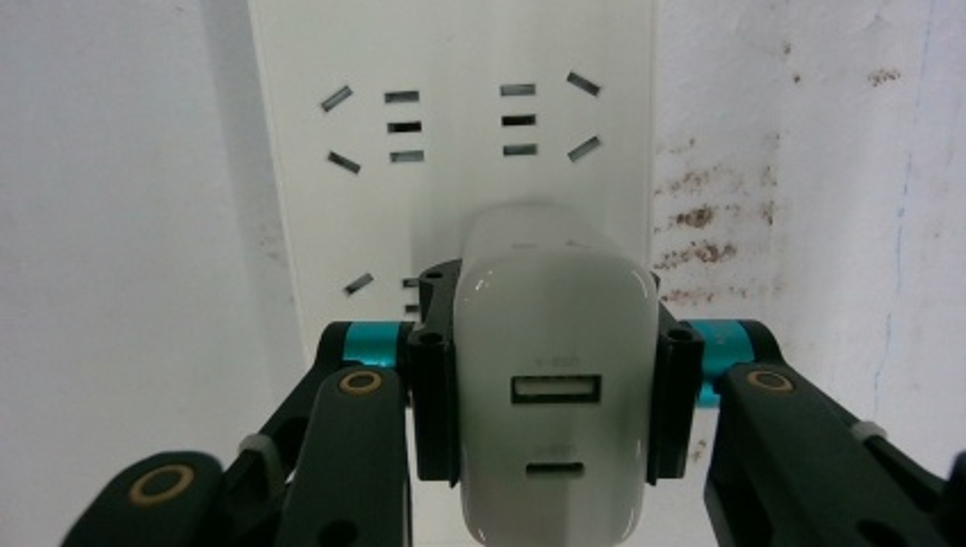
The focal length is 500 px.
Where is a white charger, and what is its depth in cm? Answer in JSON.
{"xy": [554, 306], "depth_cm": 7.1}
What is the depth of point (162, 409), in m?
0.16
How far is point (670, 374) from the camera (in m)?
0.08
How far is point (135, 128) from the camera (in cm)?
13.5
